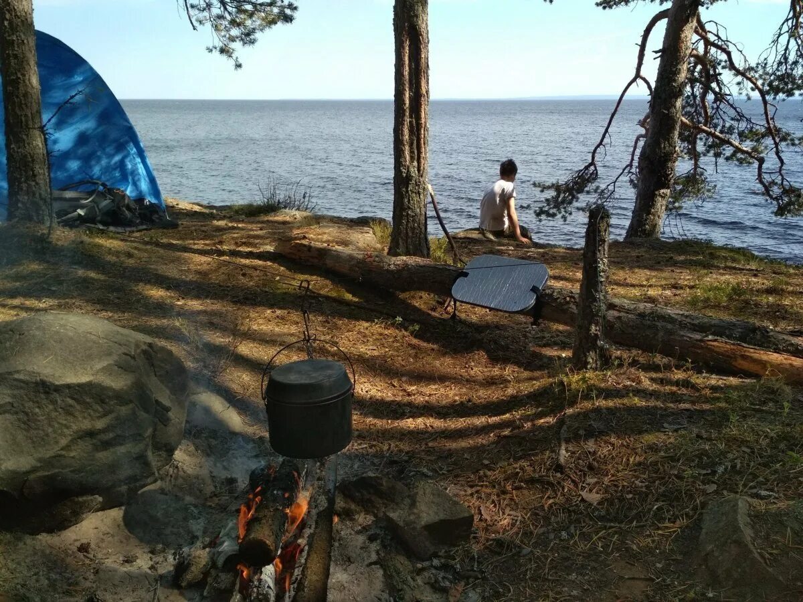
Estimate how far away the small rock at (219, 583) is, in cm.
317.4
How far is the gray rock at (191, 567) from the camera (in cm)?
327.5
